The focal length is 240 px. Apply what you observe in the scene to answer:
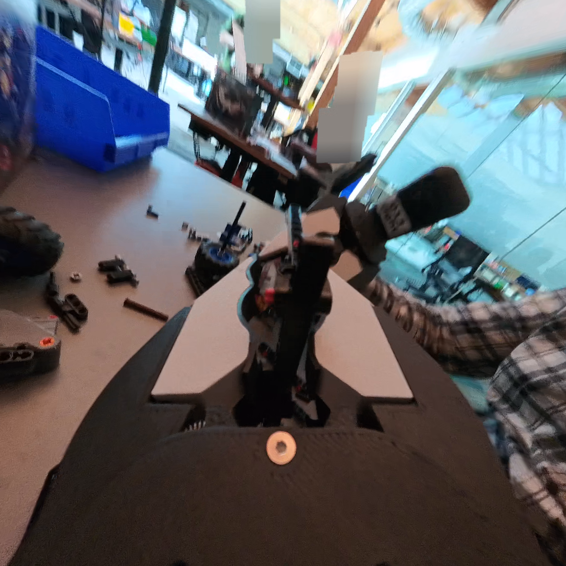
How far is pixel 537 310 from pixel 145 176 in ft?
2.11

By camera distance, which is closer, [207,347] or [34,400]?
[207,347]

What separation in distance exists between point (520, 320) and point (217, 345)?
0.45 metres

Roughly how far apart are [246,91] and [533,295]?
1655 millimetres

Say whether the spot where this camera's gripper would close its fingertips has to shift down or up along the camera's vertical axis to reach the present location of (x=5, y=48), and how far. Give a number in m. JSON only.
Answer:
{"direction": "up", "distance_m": 0.176}

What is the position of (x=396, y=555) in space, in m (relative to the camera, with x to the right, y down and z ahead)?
(0.018, 0.042, 0.037)

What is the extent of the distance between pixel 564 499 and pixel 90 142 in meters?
0.66

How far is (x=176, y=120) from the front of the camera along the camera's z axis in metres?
3.44

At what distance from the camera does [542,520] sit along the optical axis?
0.738 feet

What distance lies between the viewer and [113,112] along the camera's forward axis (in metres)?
0.45

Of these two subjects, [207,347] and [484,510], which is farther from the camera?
[207,347]

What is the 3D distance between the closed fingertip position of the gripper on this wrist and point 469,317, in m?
0.38

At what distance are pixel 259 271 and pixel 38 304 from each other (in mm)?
182

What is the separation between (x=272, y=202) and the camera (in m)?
1.89

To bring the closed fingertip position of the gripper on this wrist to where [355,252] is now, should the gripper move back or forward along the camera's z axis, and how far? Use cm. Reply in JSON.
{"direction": "forward", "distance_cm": 8.0}

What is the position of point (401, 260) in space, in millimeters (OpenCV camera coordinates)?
(2124, -408, 4240)

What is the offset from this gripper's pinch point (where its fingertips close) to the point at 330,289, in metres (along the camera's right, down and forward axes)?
(0.019, 0.018, -0.054)

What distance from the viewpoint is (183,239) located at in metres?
0.33

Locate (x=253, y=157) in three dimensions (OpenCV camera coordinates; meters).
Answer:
(-0.190, -0.795, 1.506)

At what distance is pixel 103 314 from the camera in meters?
0.20

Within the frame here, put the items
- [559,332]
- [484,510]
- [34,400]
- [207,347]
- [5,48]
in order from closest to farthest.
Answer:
[484,510] → [207,347] → [34,400] → [5,48] → [559,332]

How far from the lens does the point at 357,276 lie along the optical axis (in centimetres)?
22.0

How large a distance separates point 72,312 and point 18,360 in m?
0.06

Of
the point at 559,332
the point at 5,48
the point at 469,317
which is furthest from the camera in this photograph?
the point at 469,317

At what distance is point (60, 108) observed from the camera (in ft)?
0.96

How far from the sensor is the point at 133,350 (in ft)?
0.63

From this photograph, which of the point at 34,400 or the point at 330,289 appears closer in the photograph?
the point at 330,289
